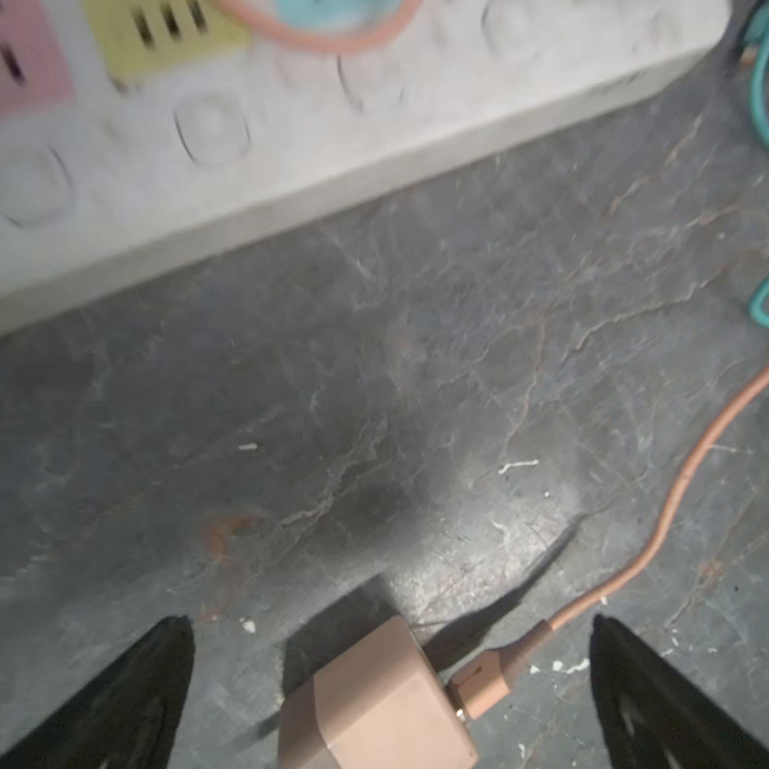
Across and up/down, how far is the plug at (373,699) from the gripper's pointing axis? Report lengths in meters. 0.004 m to the left, 0.036 m down
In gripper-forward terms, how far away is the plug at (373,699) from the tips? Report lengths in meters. 0.008 m
